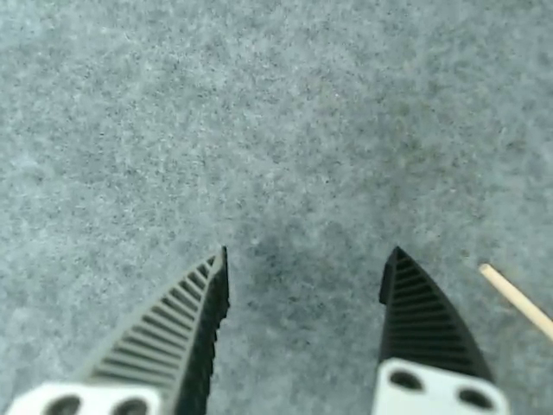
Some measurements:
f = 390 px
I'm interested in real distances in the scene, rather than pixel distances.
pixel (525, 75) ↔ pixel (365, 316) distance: 12.8 cm
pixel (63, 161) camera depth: 15.0 cm
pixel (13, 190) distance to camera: 14.7 cm
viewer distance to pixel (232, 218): 15.3 cm
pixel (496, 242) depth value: 16.3 cm
